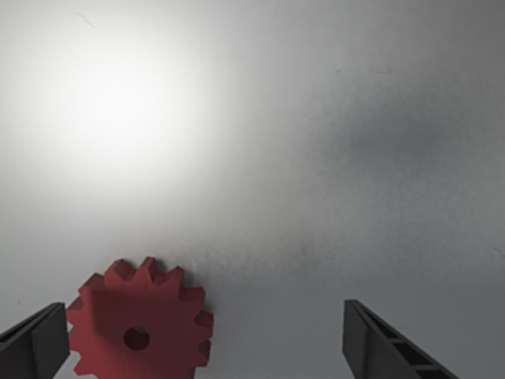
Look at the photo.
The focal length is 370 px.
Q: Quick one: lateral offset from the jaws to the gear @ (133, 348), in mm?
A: 28 mm to the left.
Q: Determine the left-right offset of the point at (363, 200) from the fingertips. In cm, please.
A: 5.6 cm to the right.
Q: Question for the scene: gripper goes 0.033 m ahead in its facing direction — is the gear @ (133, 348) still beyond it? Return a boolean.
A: False
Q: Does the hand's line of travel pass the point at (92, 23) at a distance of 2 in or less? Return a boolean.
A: False
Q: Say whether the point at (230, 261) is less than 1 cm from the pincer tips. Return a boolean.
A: False
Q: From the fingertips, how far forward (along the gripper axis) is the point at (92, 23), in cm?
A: About 2.7 cm.
